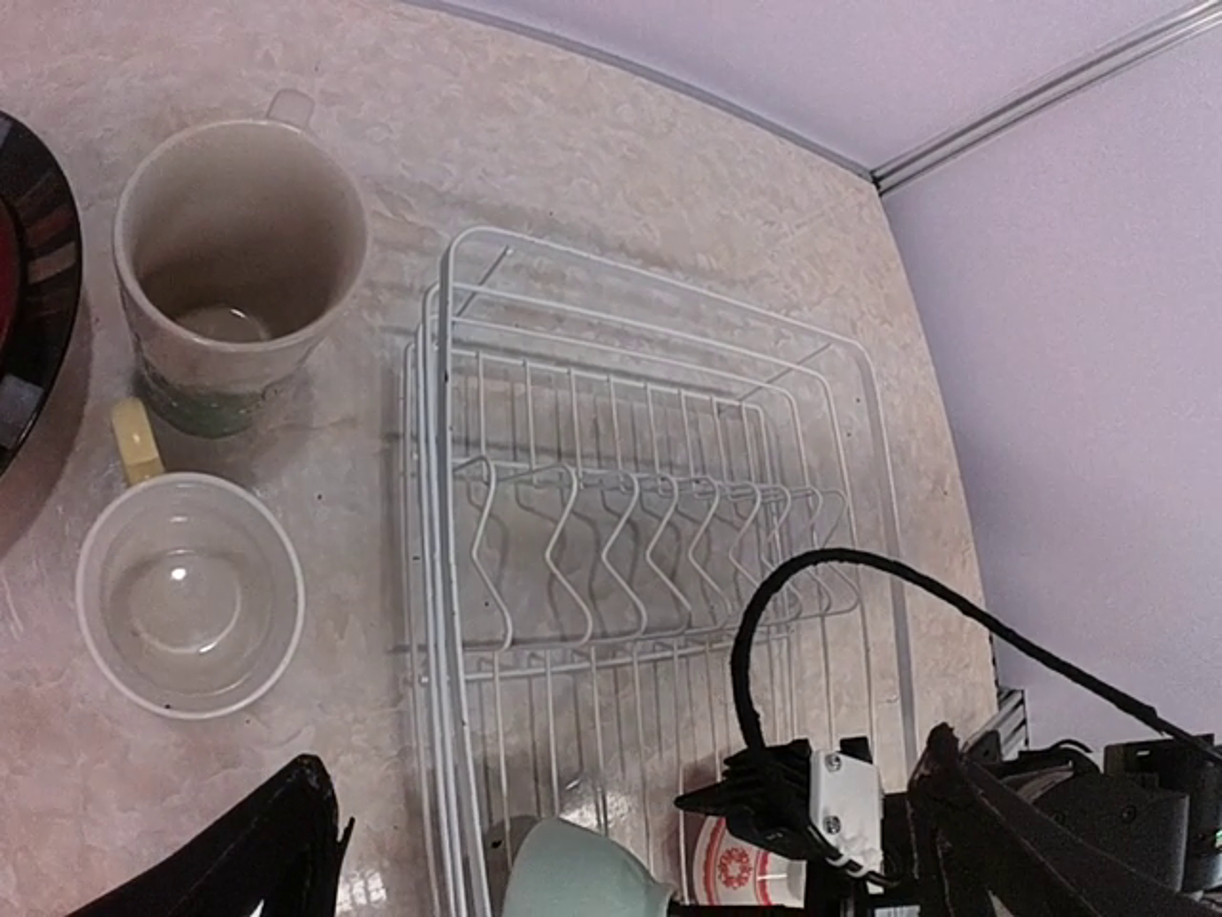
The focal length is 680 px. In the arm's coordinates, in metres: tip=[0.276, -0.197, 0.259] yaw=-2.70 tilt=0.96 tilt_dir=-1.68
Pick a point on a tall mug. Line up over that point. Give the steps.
Tall mug: pixel (239, 220)
Where the gripper would land: (305, 704)
Offset right in the picture: about -0.069 m
Offset up in the picture: about 0.189 m
Picture right, in the arm's axes = (cos(yaw), sin(yaw)) = (cos(-2.70), sin(-2.70)) = (-0.904, -0.427)
Picture up, in the arm's axes = (-sin(yaw), cos(yaw)) = (0.427, -0.904)
Move = offset right * picture right + offset up * picture up = -0.069 * (-0.904, -0.427) + 0.189 * (0.427, -0.904) = (0.143, -0.141) m
New position = tip + move = (0.276, -0.197) + (0.143, -0.141) = (0.419, -0.338) m
Length of the move = sqrt(0.143^2 + (-0.141)^2) = 0.201 m
Lined up before moving (within 0.02 m)? 0.201 >= 0.02, so no
